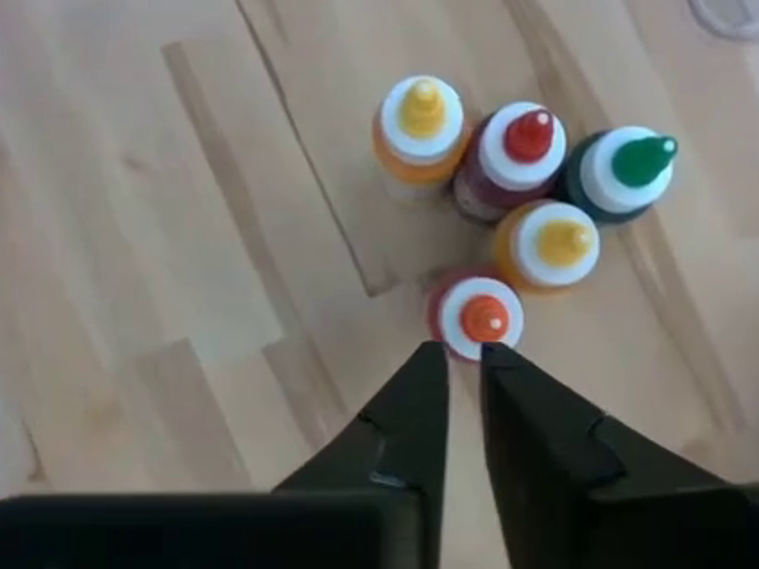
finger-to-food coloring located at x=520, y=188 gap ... 10cm
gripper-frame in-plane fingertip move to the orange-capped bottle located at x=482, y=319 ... right 1cm; down 2cm
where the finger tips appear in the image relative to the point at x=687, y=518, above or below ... above
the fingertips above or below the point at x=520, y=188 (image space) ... below
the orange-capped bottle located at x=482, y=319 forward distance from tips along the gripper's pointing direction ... 7cm
